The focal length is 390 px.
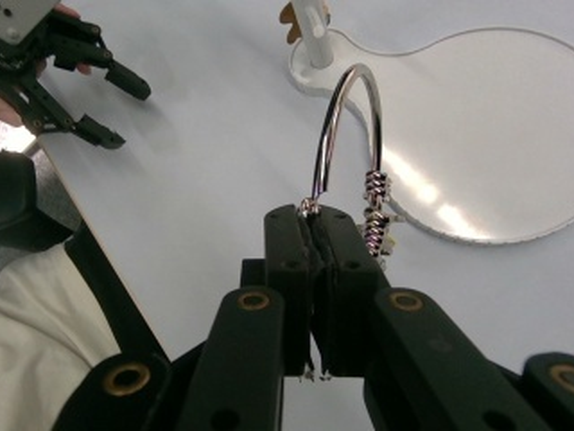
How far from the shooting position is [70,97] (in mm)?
420

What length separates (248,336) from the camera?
0.062 metres

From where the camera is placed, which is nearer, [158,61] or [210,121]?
[210,121]

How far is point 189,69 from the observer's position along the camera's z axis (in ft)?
1.267

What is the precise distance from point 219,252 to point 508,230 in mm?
224

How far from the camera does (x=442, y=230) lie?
0.939ft

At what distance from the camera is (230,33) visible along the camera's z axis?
382mm

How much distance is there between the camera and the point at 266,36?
37.0cm

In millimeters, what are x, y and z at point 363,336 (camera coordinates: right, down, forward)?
(16, 25, 81)

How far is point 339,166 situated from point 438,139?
0.256 feet

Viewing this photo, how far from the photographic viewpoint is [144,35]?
16.08 inches

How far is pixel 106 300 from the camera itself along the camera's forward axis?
415 mm

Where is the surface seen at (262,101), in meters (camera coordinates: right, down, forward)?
(-0.023, -0.105, 0.358)

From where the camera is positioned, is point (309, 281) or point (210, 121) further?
point (210, 121)

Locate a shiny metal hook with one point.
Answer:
[377, 124]

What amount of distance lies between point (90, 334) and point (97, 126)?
227 millimetres

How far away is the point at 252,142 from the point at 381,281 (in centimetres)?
28.9

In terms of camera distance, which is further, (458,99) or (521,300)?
(458,99)
